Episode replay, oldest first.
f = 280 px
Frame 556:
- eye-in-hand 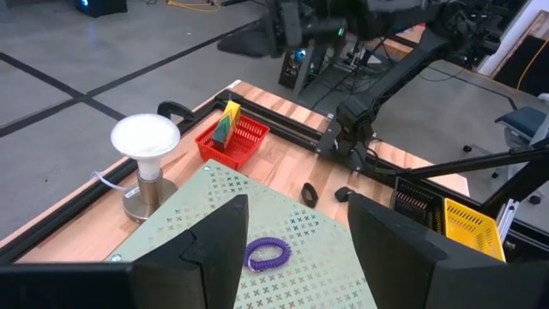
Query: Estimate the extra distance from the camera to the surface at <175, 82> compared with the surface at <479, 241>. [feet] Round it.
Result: 6
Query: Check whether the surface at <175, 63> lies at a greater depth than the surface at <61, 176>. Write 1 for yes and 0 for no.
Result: 1
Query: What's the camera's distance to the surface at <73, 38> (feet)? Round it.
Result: 8
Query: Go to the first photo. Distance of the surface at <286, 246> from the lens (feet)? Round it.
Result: 1
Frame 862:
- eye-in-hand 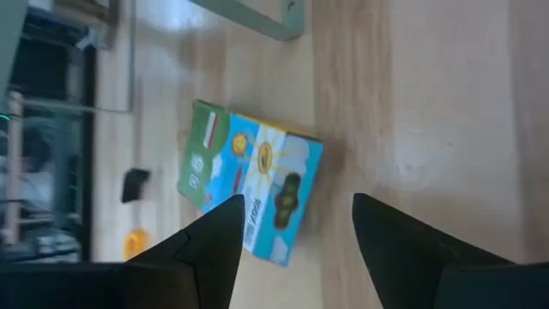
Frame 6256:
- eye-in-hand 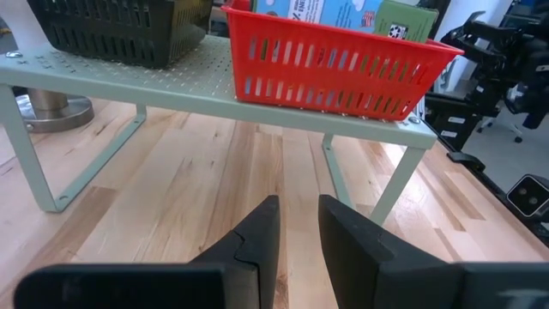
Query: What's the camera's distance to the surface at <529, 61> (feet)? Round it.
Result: 2
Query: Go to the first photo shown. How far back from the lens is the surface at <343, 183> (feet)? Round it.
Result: 2
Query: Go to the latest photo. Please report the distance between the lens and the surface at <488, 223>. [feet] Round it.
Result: 1
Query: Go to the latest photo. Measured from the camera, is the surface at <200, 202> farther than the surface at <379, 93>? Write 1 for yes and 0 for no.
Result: 1
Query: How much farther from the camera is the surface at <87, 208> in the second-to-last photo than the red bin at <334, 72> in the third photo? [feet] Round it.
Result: 1
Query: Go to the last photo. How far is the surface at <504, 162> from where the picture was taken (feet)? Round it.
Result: 9
